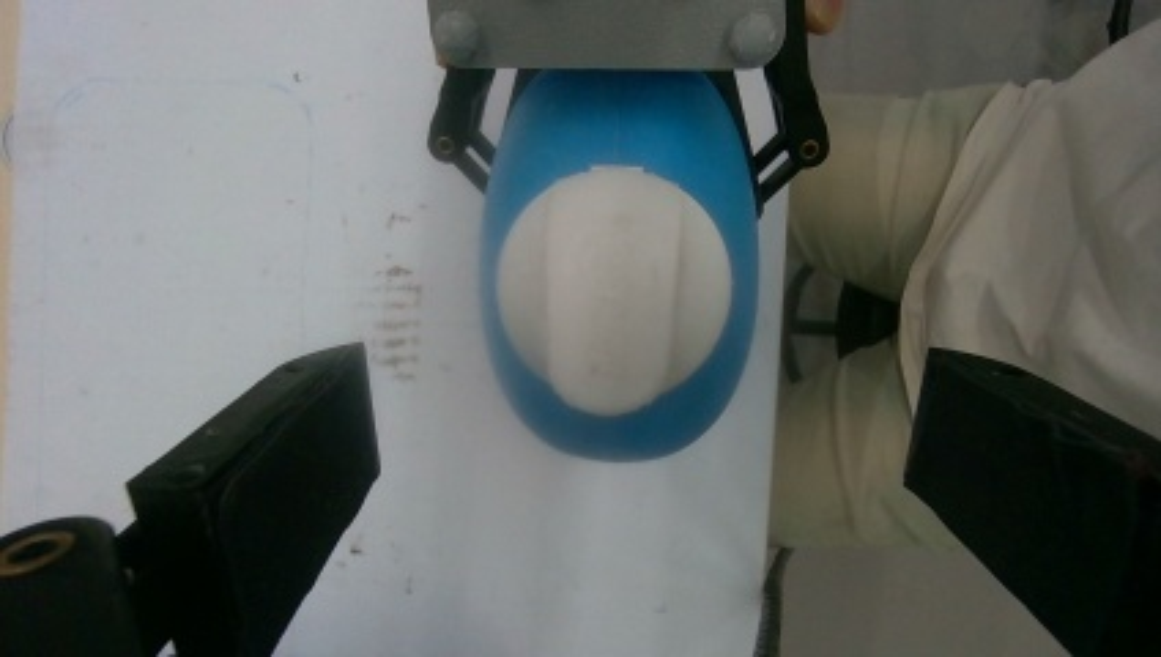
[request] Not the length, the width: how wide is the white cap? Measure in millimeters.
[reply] Roughly 39 millimetres.
